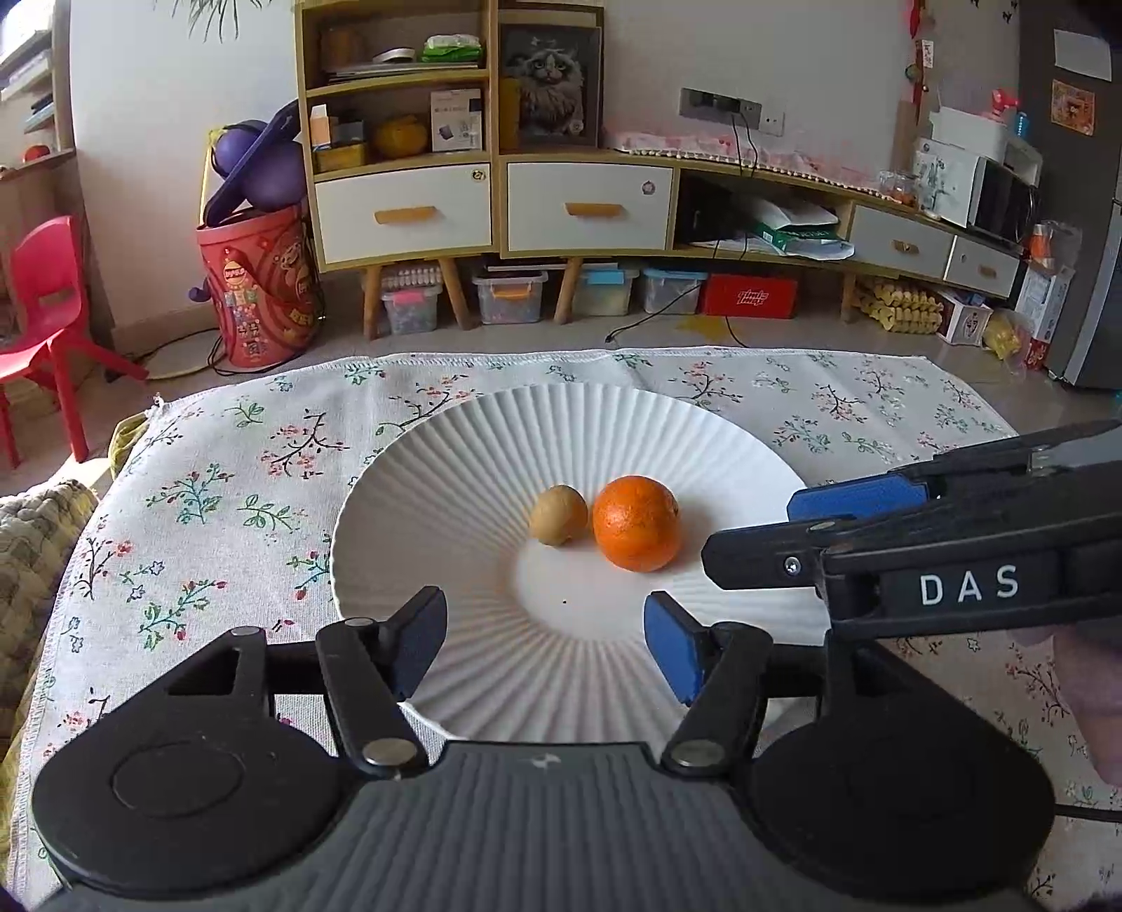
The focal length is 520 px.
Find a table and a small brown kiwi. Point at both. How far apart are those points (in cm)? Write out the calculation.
Table: pixel (210, 506), depth: about 25.4 cm
Small brown kiwi: pixel (557, 515), depth: about 23.2 cm
Offset in the image plane: about 19.6 cm
Depth offset = 25.4 - 23.2 = 2.2 cm
Distance = sqrt(offset in the image plane^2 + depth offset^2) = sqrt(19.6^2 + 2.2^2) = 19.7 cm
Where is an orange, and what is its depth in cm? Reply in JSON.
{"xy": [637, 523], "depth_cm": 20.3}
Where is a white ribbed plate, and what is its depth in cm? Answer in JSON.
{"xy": [435, 449], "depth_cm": 25.5}
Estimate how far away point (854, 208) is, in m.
1.062
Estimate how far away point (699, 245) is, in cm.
110.8
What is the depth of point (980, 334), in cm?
134.4
